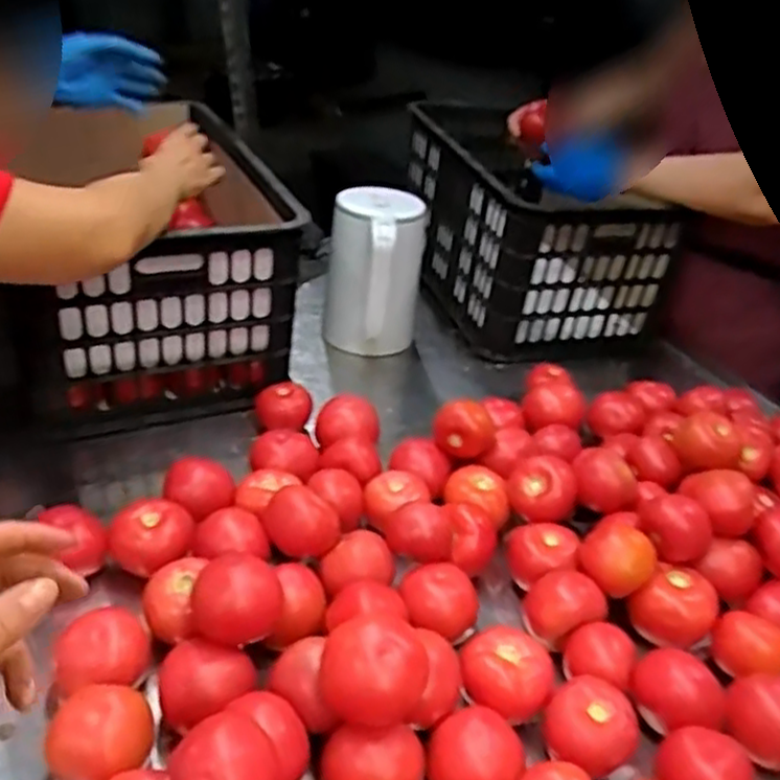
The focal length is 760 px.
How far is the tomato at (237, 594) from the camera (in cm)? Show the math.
Endpoints: (237, 552), (236, 647)
Actual size: about 7.7 cm
Size in the image = sqrt((237 - 236)^2 + (647 - 552)^2) = 95 px
Distance = focal length * actual size / size in the image = 760 * 7.7 / 95 = 61.6 cm
